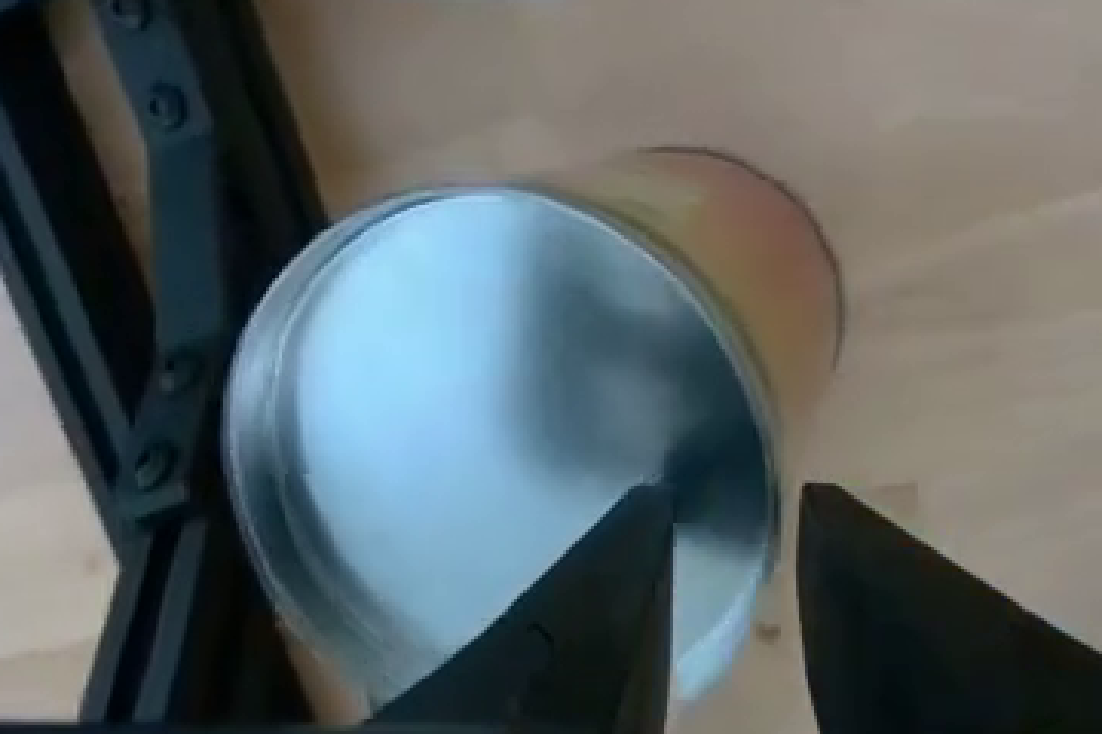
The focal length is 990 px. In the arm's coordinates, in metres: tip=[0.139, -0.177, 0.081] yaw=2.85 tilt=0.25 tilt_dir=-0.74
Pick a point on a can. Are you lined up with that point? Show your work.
Can: at (491, 451)
Spot straight below the gripper: (728, 520)
Error right in the image ~ -0.028 m
Error up in the image ~ 0.005 m
Image right, in the arm's axes = (cos(yaw), sin(yaw)) = (cos(2.85), sin(2.85)) = (-0.958, 0.287)
Image up, in the arm's axes = (-sin(yaw), cos(yaw)) = (-0.287, -0.958)
Move = error right * image right + error up * image up = -0.028 * (-0.958, 0.287) + 0.005 * (-0.287, -0.958) = (0.025, -0.013) m
New position = tip + move = (0.139, -0.177) + (0.025, -0.013) = (0.164, -0.190) m
Distance to move = sqrt(0.025**2 + (-0.013)**2) = 0.028 m
Lined up (within 0.02 m)? 0.028 >= 0.02, so no
